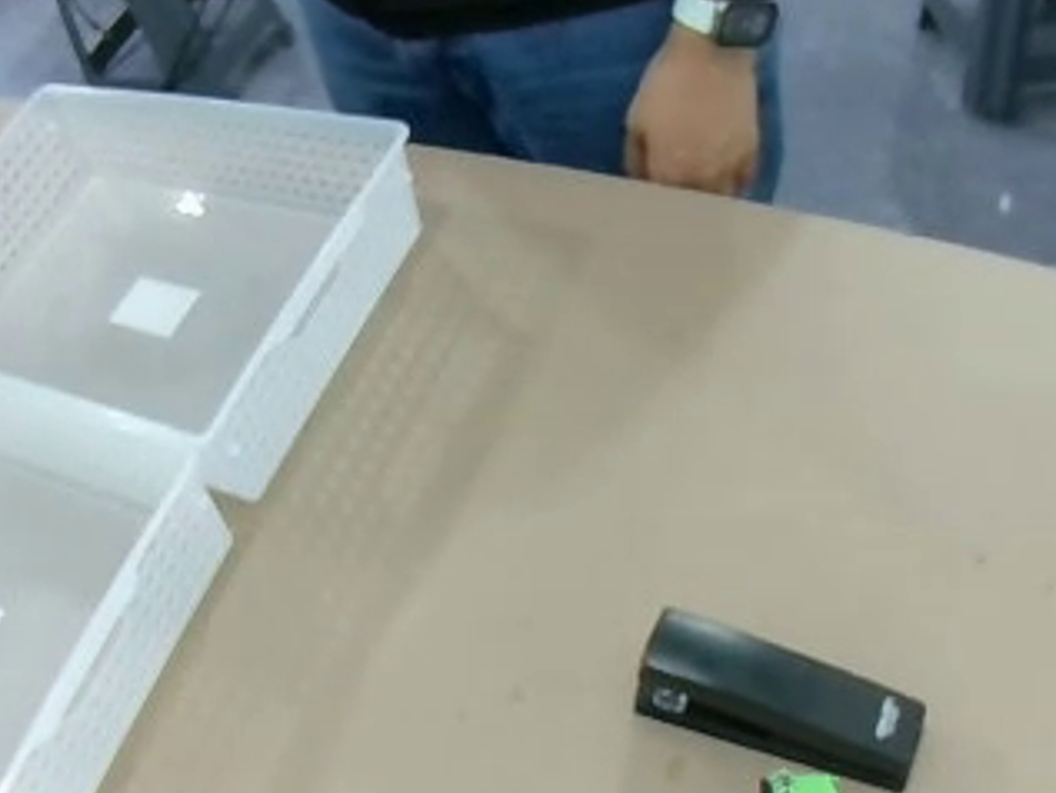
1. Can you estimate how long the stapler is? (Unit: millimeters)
112 millimeters.
